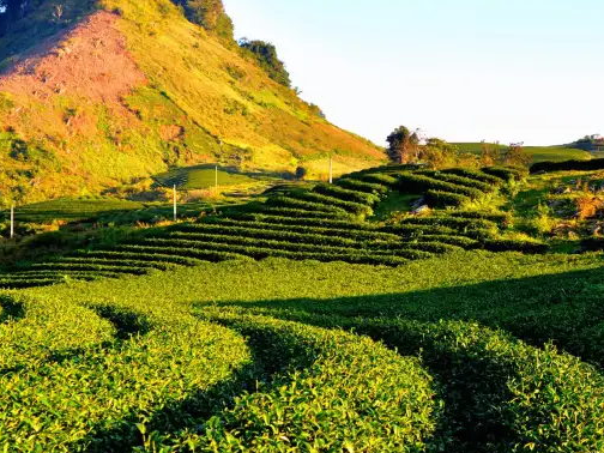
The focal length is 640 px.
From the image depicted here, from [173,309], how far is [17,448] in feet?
76.3

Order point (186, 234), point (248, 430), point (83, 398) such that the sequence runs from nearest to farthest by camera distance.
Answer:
point (248, 430) → point (83, 398) → point (186, 234)

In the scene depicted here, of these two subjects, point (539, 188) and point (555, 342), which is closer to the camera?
point (555, 342)

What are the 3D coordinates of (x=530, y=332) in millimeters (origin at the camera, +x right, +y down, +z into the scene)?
(8669, 4031, 23829)

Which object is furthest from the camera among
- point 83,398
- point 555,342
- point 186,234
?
point 186,234

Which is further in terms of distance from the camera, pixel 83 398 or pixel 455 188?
pixel 455 188

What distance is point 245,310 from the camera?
3341 centimetres

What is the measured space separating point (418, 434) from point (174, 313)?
20.6m

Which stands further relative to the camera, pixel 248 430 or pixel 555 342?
pixel 555 342

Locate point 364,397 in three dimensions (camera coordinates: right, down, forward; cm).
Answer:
(121, 325, 1216)

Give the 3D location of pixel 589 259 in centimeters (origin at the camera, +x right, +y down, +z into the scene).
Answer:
(2171, 251, 4712)

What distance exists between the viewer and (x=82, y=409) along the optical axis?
38.6 feet

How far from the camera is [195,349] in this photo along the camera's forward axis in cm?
1817

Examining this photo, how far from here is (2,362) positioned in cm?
1701

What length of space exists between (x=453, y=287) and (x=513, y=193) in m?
37.0

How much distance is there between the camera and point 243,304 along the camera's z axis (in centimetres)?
3836

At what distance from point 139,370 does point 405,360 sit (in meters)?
7.40

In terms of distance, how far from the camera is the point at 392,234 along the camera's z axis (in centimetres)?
5962

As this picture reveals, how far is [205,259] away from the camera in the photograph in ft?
191

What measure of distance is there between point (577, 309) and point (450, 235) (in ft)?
105

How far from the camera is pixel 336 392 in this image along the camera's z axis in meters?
12.1

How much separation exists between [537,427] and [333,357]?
6.49 metres

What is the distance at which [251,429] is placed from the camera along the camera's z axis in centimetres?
969
